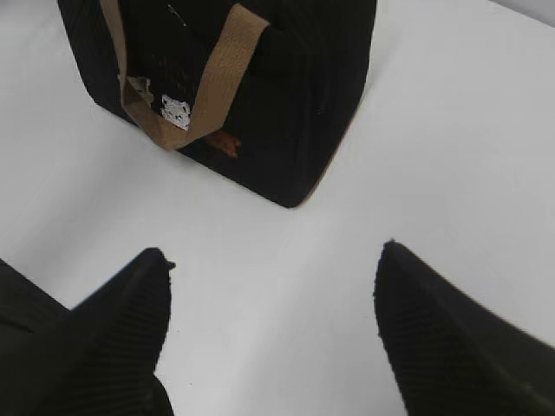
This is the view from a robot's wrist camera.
Which lies at the greater depth: the bag at <233, 87> or the surface at <187, 391>? Return JSON.
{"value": "surface at <187, 391>"}
Tell me how far into the scene the surface at <492, 249> sits, measured from the camera. [millimeters] Return JSON.
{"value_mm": 402}
Please report the distance between the lens and the surface at <368, 43>. [millimeters] Return JSON.
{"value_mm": 400}
What's the z-distance of the surface at <186, 281> from the camera, in millimeters? Return JSON.
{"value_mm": 397}
How far are the surface at <198, 295> and the bag at <233, 87> from each other, in millimeters? Return JSON.
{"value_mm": 194}
How far away from the viewer does the surface at <308, 348> sit, in millimeters? Return JSON.
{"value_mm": 370}
Estimate the real-world distance between the surface at <308, 348> and the surface at <187, 391>. [millimeters] Return JSON.
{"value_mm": 107}
